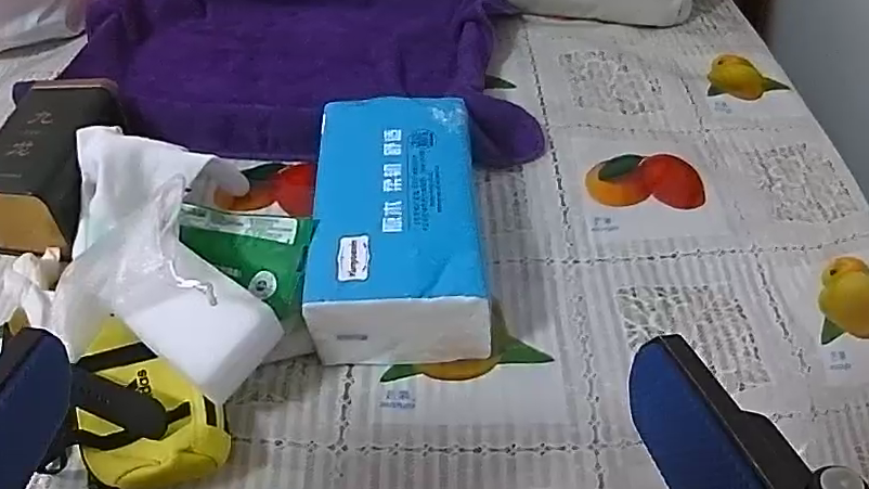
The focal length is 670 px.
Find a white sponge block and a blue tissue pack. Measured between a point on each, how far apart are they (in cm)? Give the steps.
White sponge block: at (205, 331), depth ≈ 28.8 cm
Blue tissue pack: at (399, 222), depth ≈ 32.7 cm
Difference in the image plane ≈ 10.0 cm
Depth difference = 32.7 - 28.8 = 3.9 cm
Straight-line distance = sqrt(difference in the image plane^2 + depth difference^2) = sqrt(10.0^2 + 3.9^2) = 10.7 cm
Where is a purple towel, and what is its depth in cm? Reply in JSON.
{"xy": [292, 59], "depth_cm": 55.5}
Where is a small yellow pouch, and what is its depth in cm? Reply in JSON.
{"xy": [144, 435], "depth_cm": 27.7}
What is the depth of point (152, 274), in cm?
30.7
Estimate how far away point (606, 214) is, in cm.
39.3
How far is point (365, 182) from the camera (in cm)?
35.4
